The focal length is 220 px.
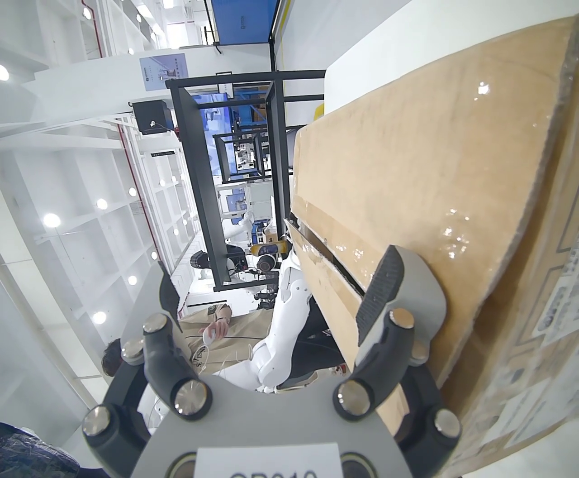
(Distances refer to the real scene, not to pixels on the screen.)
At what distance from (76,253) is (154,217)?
168.6 cm

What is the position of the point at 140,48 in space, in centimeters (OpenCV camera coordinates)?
(-250.5, -353.2, 359.0)

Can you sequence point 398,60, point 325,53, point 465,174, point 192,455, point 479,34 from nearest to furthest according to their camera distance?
1. point 192,455
2. point 465,174
3. point 479,34
4. point 398,60
5. point 325,53

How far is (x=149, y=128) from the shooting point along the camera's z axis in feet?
10.564

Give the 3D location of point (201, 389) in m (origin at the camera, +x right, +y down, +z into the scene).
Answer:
(-0.020, 0.038, 0.057)

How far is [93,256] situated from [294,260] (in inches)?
182.02

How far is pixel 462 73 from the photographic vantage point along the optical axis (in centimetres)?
6.4

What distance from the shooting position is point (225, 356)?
983 millimetres

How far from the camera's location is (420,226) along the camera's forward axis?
0.092 meters

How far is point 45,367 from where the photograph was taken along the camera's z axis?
291.3 centimetres

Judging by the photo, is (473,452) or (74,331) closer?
(473,452)

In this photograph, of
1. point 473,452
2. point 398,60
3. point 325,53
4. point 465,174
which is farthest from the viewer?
point 325,53

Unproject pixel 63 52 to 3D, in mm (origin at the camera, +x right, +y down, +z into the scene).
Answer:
(-3188, -2853, 2789)

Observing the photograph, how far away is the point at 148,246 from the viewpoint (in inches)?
199.08

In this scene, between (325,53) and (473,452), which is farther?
(325,53)

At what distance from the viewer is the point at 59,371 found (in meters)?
3.107

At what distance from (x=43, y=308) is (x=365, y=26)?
4759 mm

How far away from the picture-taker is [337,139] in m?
0.170

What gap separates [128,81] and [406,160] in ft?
13.975

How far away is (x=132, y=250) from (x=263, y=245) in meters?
4.704

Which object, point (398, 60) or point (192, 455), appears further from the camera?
point (398, 60)

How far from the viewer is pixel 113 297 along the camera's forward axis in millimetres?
4036

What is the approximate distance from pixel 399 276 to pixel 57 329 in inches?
178.17
